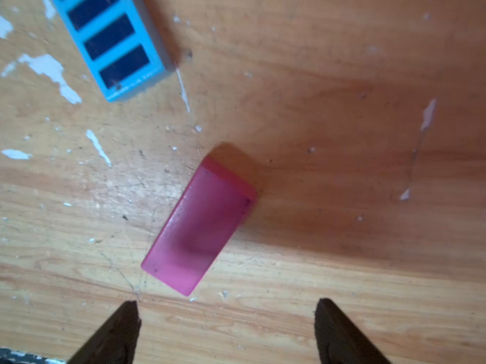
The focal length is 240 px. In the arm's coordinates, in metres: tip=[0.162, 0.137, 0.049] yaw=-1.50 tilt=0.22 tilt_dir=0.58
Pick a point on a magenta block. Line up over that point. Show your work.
Magenta block: pixel (217, 200)
Where the gripper would land: (238, 258)
Gap right in the picture ≈ -0.008 m
Gap up in the picture ≈ 0.037 m
Picture right, in the arm's axes = (cos(yaw), sin(yaw)) = (cos(-1.50), sin(-1.50)) = (0.071, -0.997)
Picture up, in the arm's axes = (-sin(yaw), cos(yaw)) = (0.997, 0.071)
Move = gap right × picture right + gap up × picture up = -0.008 × (0.071, -0.997) + 0.037 × (0.997, 0.071) = (0.036, 0.011) m
Goal = tip + move = (0.162, 0.137) + (0.036, 0.011) = (0.198, 0.148) m
Length of the move = √(0.036² + 0.011²) = 0.038 m
Already lined up (within 0.02 m)? 0.038 ≥ 0.02, so no
